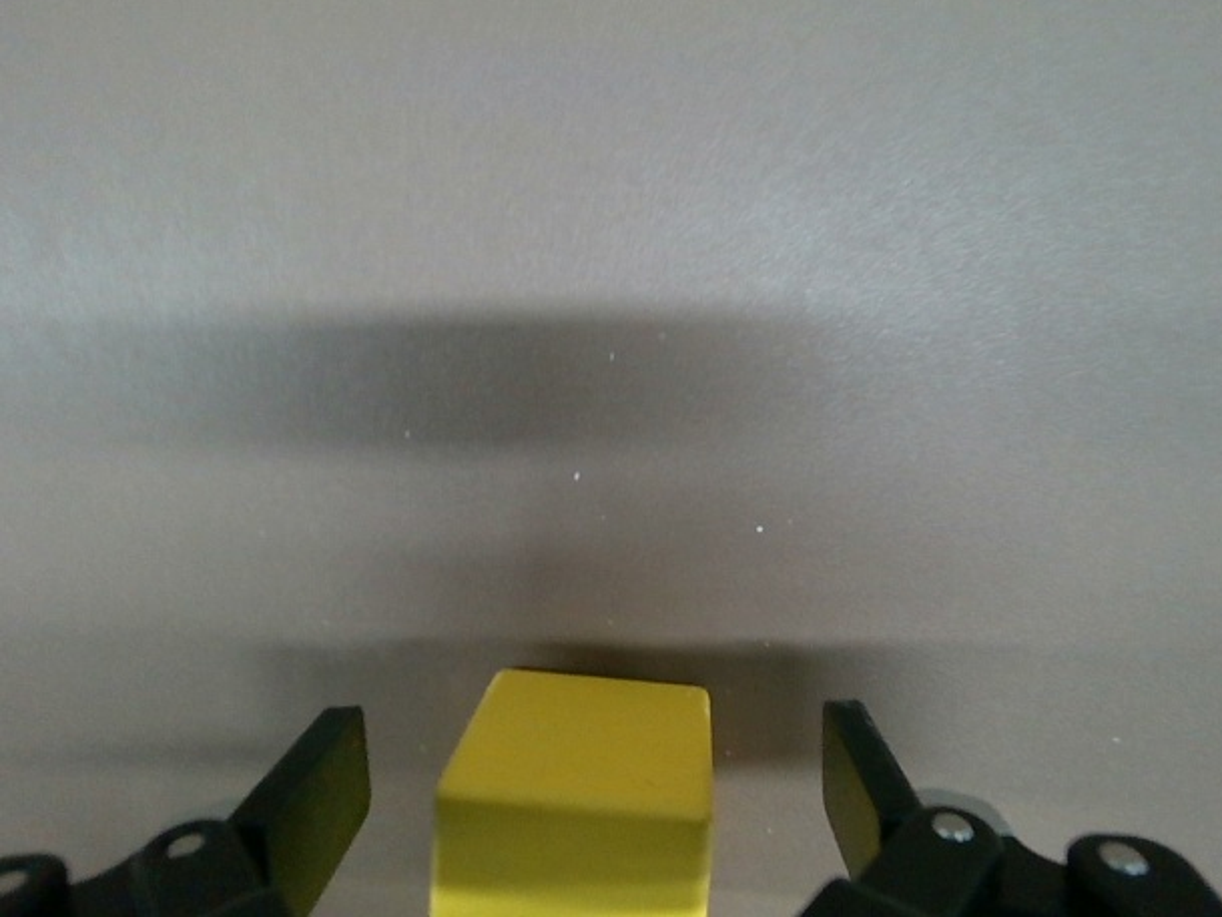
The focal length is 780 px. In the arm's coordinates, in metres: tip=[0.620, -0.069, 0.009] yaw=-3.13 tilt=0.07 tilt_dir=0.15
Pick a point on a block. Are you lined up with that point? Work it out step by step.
Block: pixel (576, 781)
Going straight down, the gripper lands at: (595, 721)
Gap right in the image ≈ -0.001 m
Gap up in the image ≈ 0.001 m
Image right, in the arm's axes = (cos(yaw), sin(yaw)) = (cos(-3.13), sin(-3.13)) = (-1.000, -0.012)
Image up, in the arm's axes = (-sin(yaw), cos(yaw)) = (0.012, -1.000)
Move = gap right * image right + gap up * image up = -0.001 * (-1.000, -0.012) + 0.001 * (0.012, -1.000) = (0.001, -0.001) m
Goal = tip + move = (0.620, -0.069) + (0.001, -0.001) = (0.621, -0.070) m
Distance to move = sqrt(0.001^2 + (-0.001)^2) = 0.001 m
Lined up (within 0.02 m)? 0.001 < 0.02, so yes
